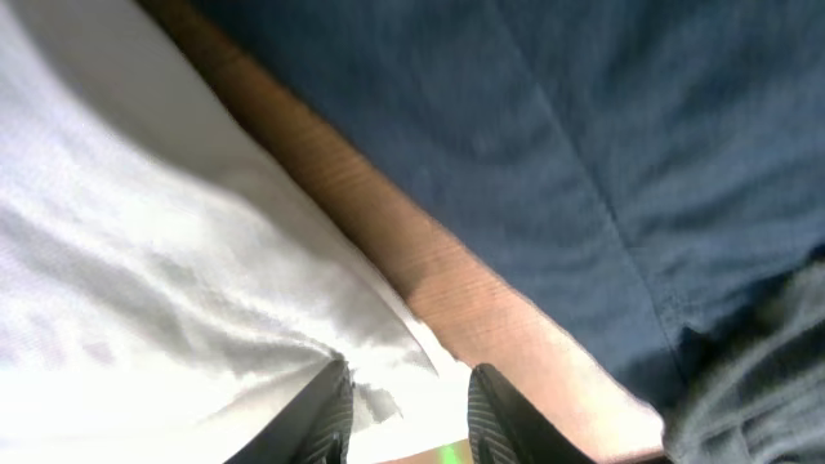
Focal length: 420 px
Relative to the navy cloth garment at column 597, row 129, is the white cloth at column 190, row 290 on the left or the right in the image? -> left
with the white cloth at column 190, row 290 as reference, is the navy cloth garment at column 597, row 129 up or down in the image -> up
